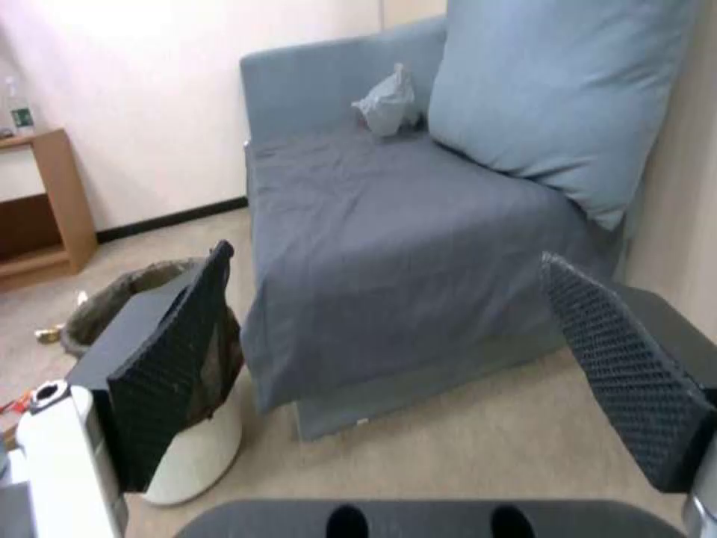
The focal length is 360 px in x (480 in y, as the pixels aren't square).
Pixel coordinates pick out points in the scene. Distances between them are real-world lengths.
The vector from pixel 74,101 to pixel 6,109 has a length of 240 millimeters.
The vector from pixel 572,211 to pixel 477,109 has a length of 292 millimeters.
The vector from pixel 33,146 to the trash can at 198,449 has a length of 1295 millimeters.
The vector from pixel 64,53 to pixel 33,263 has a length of 666 millimeters.
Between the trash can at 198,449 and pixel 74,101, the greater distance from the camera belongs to pixel 74,101.
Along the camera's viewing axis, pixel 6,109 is 1479 millimeters out.
